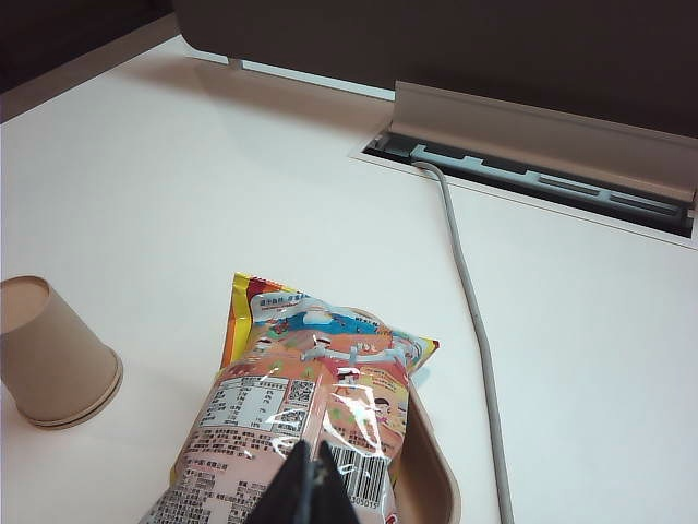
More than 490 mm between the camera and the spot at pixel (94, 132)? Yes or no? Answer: Yes
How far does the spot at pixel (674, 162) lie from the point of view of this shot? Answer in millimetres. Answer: 541
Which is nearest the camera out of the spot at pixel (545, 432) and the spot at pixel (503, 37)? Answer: spot at pixel (545, 432)
